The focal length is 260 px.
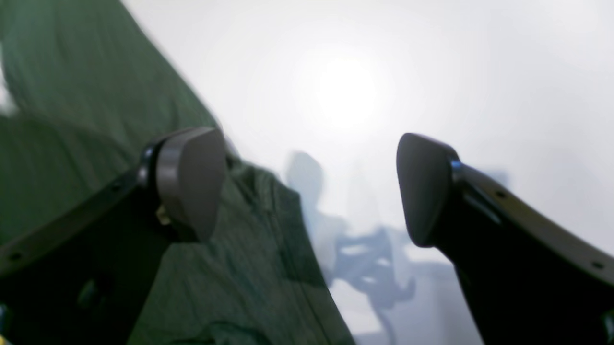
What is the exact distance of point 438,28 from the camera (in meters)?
0.151

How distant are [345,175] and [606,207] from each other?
14.0cm

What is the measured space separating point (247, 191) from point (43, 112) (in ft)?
0.602

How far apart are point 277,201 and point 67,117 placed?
18.3 cm

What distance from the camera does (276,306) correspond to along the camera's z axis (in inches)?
8.18

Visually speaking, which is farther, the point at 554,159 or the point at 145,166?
the point at 554,159

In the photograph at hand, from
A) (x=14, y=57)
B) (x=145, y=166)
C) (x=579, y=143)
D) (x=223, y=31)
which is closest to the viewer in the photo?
(x=145, y=166)

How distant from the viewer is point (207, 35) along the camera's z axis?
20.0cm

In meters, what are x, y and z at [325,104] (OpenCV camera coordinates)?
(0.012, -0.046, 0.177)

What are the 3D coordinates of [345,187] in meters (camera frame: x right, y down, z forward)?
(0.026, 0.010, 0.180)

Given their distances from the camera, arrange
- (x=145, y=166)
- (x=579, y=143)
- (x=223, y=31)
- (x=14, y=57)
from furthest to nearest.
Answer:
(x=14, y=57) > (x=223, y=31) > (x=579, y=143) > (x=145, y=166)

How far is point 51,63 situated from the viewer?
0.807 ft

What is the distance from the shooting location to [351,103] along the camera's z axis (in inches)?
6.76

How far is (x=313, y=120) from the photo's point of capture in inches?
7.12

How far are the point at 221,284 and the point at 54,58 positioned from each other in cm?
26.9

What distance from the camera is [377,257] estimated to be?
7.07 inches

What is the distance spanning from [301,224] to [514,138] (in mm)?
142

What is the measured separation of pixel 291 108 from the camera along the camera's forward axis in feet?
0.605

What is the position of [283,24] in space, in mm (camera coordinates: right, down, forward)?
(-16, -102, 180)

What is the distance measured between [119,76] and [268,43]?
0.145 meters

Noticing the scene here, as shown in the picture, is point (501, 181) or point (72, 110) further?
point (72, 110)

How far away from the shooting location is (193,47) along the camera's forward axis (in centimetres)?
20.6

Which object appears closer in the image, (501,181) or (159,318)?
(501,181)
